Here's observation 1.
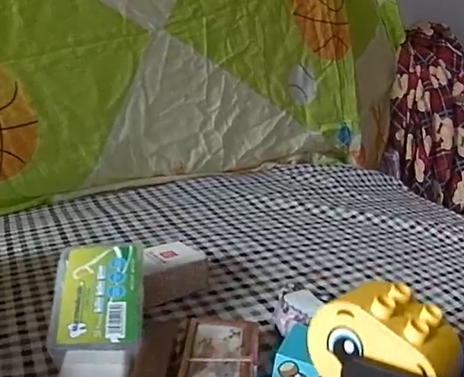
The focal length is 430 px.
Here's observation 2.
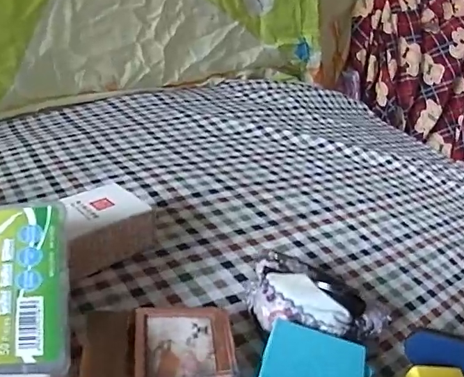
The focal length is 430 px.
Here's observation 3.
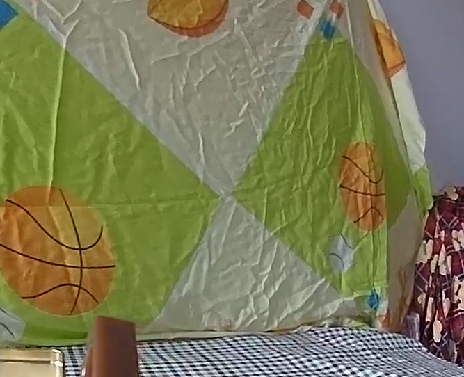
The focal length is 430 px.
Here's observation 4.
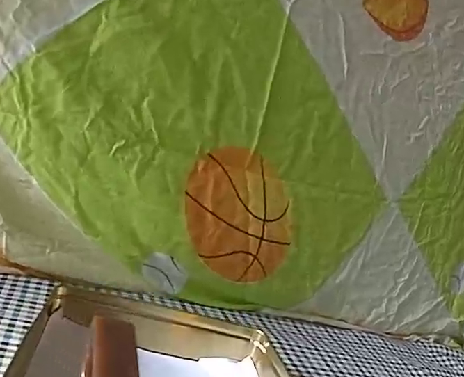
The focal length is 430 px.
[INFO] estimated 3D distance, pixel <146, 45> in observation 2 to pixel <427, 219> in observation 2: 343 mm.
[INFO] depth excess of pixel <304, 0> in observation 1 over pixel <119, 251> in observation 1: 395 mm.
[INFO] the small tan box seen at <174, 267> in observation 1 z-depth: 285 mm.
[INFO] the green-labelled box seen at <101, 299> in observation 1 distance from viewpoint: 218 mm.
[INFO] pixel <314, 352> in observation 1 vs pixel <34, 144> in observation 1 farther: Pixel <34, 144> in observation 1.
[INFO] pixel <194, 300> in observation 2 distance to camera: 201 mm.
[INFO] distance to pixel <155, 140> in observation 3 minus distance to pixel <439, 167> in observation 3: -410 mm.
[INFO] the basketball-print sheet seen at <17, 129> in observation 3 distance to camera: 453 mm.
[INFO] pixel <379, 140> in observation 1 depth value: 848 mm.
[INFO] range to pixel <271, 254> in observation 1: 374 mm.
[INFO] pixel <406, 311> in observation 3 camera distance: 872 mm.
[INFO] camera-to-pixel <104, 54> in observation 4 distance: 417 mm.
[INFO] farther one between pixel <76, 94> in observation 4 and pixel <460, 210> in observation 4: Pixel <460, 210> in observation 4.
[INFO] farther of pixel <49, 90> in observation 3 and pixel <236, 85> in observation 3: Pixel <236, 85> in observation 3.
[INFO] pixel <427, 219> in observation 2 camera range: 331 mm.
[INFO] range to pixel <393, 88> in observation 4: 580 mm.
